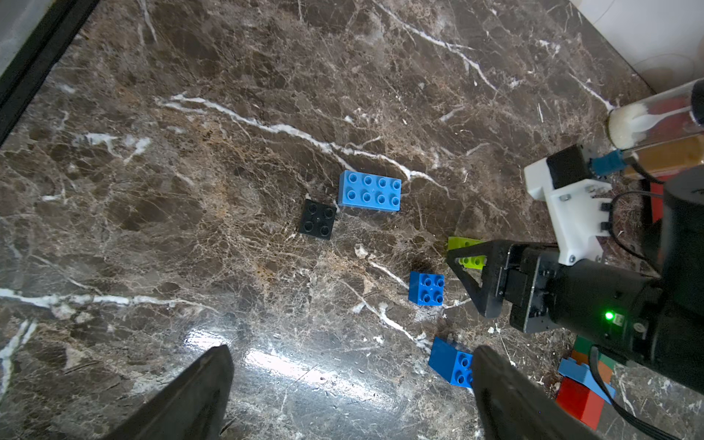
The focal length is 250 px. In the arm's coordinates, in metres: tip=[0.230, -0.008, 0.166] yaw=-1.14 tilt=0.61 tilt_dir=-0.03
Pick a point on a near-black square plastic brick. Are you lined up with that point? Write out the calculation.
Near-black square plastic brick: pixel (317, 219)
Spot straight below the gripper: (301, 285)
Offset right in the picture ≈ 0.011 m
Offset up in the picture ≈ 0.061 m
Picture right, in the arm's axes = (cos(yaw), sin(yaw)) = (cos(-1.14), sin(-1.14)) = (0.418, -0.909)
Picture up, in the arm's axes = (-sin(yaw), cos(yaw)) = (0.909, 0.418)
Move = offset right × picture right + offset up × picture up = 0.011 × (0.418, -0.909) + 0.061 × (0.909, 0.418) = (0.060, 0.015) m
New position = tip + move = (0.230, -0.008) + (0.060, 0.015) = (0.290, 0.007) m
Length of the move = √(0.060² + 0.015²) = 0.062 m
Lined up (within 0.02 m)? 0.062 ≥ 0.02, so no
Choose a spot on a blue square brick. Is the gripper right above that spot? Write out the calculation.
Blue square brick: pixel (426, 288)
Spot straight below the gripper: (301, 285)
Offset right in the picture ≈ 0.132 m
Offset up in the picture ≈ -0.007 m
Picture right, in the arm's axes = (cos(yaw), sin(yaw)) = (cos(-1.14), sin(-1.14)) = (0.418, -0.909)
Picture up, in the arm's axes = (-sin(yaw), cos(yaw)) = (0.909, 0.418)
Move = offset right × picture right + offset up × picture up = 0.132 × (0.418, -0.909) + (-0.007) × (0.909, 0.418) = (0.049, -0.123) m
New position = tip + move = (0.230, -0.008) + (0.049, -0.123) = (0.279, -0.131) m
Length of the move = √(0.049² + (-0.123)²) = 0.132 m
Lined up (within 0.02 m)? 0.132 ≥ 0.02, so no
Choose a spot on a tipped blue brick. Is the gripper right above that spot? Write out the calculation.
Tipped blue brick: pixel (451, 361)
Spot straight below the gripper: (301, 285)
Offset right in the picture ≈ 0.153 m
Offset up in the picture ≈ -0.077 m
Picture right, in the arm's axes = (cos(yaw), sin(yaw)) = (cos(-1.14), sin(-1.14)) = (0.418, -0.909)
Picture up, in the arm's axes = (-sin(yaw), cos(yaw)) = (0.909, 0.418)
Move = offset right × picture right + offset up × picture up = 0.153 × (0.418, -0.909) + (-0.077) × (0.909, 0.418) = (-0.006, -0.171) m
New position = tip + move = (0.230, -0.008) + (-0.006, -0.171) = (0.224, -0.179) m
Length of the move = √((-0.006)² + (-0.171)²) = 0.171 m
Lined up (within 0.02 m)? 0.171 ≥ 0.02, so no
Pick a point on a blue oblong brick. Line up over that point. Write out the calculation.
Blue oblong brick: pixel (370, 190)
Spot straight below the gripper: (301, 285)
Offset right in the picture ≈ 0.066 m
Offset up in the picture ≈ 0.089 m
Picture right, in the arm's axes = (cos(yaw), sin(yaw)) = (cos(-1.14), sin(-1.14)) = (0.418, -0.909)
Picture up, in the arm's axes = (-sin(yaw), cos(yaw)) = (0.909, 0.418)
Move = offset right × picture right + offset up × picture up = 0.066 × (0.418, -0.909) + 0.089 × (0.909, 0.418) = (0.108, -0.023) m
New position = tip + move = (0.230, -0.008) + (0.108, -0.023) = (0.338, -0.031) m
Length of the move = √(0.108² + (-0.023)²) = 0.110 m
Lined up to begin with (within 0.02 m)? 0.110 ≥ 0.02, so no
